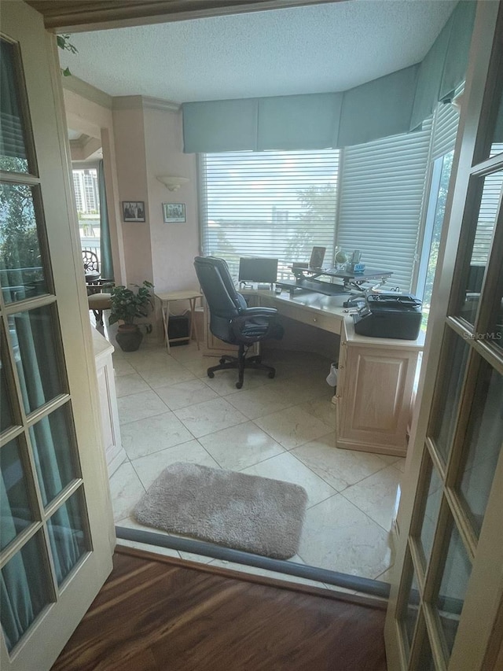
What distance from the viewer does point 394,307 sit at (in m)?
2.08

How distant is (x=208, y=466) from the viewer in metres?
2.10

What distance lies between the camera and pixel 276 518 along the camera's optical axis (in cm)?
171

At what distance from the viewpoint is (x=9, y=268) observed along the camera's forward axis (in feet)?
2.92

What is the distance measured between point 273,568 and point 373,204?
2894 mm

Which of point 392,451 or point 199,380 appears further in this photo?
point 199,380

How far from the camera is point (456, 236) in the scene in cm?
83

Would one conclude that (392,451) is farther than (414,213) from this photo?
No

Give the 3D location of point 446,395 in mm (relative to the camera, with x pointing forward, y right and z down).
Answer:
(873, 484, 149)

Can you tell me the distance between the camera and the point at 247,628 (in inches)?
49.5

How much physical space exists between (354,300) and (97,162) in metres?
5.72

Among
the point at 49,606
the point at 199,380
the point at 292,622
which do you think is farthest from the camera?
the point at 199,380

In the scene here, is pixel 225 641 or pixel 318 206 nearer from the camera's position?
pixel 225 641

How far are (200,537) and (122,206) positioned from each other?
3405mm

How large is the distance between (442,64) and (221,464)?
272 cm

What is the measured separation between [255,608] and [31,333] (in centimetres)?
126

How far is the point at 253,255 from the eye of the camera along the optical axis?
4023 mm

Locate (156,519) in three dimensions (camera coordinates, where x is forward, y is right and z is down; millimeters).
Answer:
(1688, -456, 886)

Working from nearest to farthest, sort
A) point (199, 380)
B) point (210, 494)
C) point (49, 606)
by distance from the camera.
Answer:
point (49, 606) < point (210, 494) < point (199, 380)

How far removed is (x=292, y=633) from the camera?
1.24 m

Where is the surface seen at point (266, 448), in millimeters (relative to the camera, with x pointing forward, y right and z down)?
(2283, 100, 737)

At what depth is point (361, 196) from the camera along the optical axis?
128 inches

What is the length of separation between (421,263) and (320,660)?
100 inches
